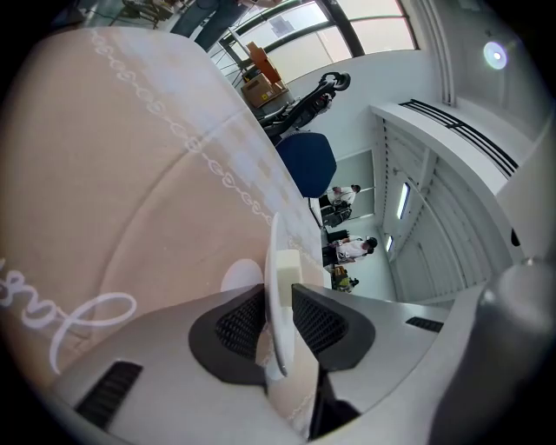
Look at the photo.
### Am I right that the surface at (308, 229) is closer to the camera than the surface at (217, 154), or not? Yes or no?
no

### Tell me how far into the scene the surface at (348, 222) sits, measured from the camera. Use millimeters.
5278 mm

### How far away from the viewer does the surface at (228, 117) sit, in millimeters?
152 mm

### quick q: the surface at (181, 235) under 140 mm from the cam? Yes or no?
yes

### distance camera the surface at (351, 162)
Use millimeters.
3369 mm

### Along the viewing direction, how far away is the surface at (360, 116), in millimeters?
2301 mm

